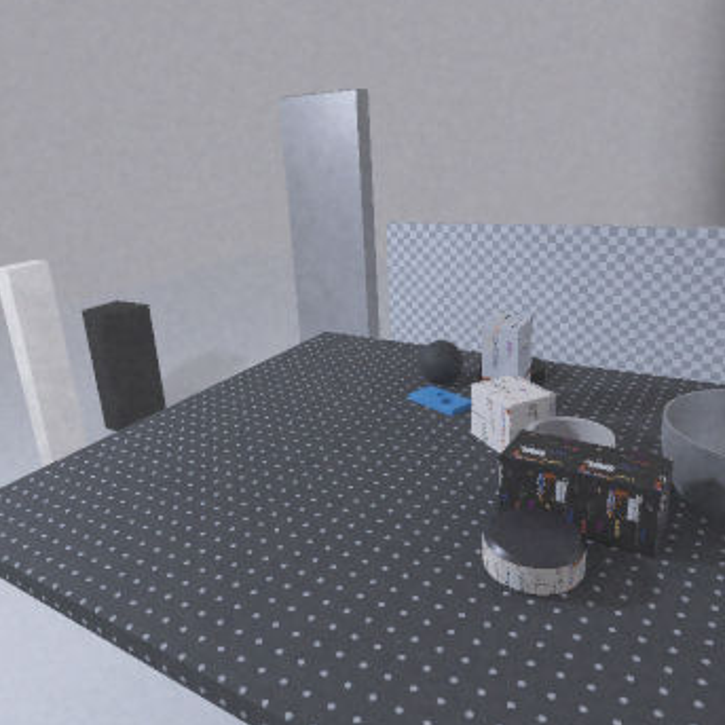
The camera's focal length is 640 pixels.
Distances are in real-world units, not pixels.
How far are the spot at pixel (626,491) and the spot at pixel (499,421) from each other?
206 mm
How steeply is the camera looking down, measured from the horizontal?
20°
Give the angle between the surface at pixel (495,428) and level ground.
90°
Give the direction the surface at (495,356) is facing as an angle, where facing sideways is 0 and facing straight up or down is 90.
0°
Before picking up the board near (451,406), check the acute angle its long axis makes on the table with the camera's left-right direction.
51°
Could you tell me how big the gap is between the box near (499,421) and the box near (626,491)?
60 mm
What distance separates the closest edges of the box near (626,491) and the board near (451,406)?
194 mm
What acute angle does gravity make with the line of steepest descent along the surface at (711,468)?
3°
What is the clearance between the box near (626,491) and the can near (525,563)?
18 mm
